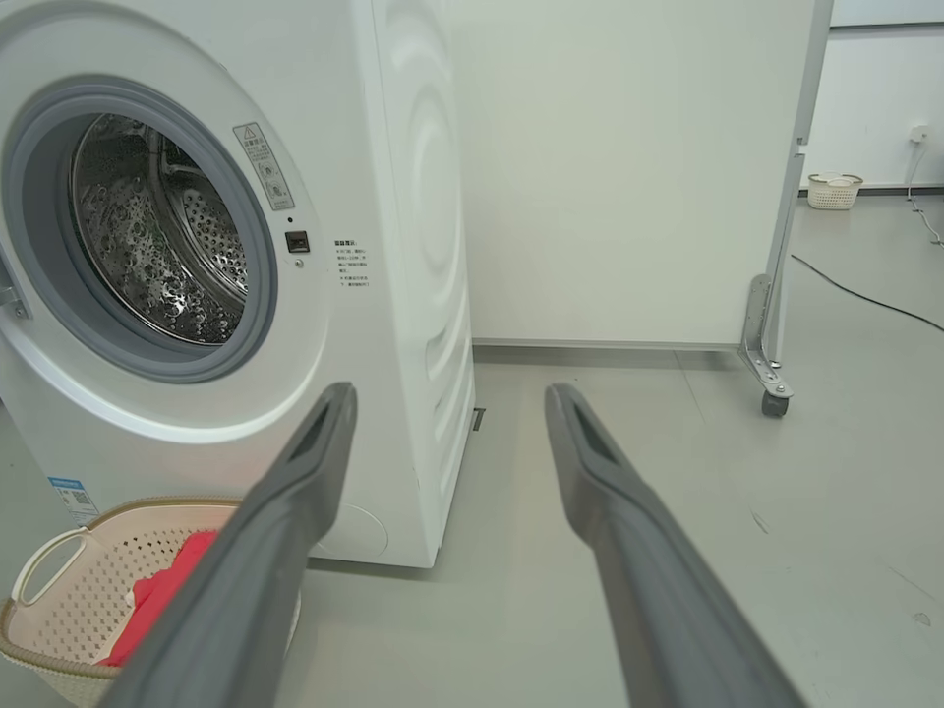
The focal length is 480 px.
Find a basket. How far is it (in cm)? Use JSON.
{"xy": [58, 627], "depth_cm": 56.4}
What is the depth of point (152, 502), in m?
0.660
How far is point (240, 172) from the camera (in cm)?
47.1
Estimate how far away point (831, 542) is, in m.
0.666
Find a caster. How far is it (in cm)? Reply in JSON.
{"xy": [774, 404], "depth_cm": 92.3}
